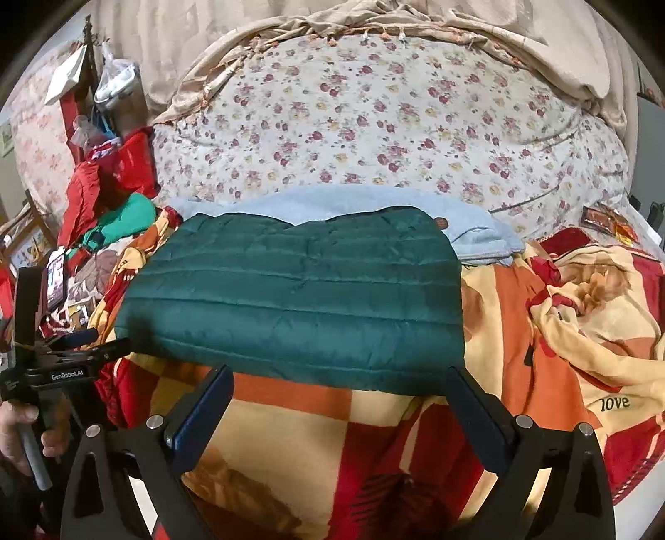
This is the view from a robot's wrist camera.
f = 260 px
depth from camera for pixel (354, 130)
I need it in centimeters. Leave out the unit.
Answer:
50.1
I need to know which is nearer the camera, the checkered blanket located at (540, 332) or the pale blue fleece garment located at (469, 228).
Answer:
checkered blanket
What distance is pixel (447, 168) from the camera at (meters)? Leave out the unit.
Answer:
0.473
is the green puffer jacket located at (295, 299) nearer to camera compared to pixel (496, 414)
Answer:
no
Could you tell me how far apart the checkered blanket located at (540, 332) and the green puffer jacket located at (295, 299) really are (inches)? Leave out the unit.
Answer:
12.1
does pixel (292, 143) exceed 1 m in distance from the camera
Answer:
no
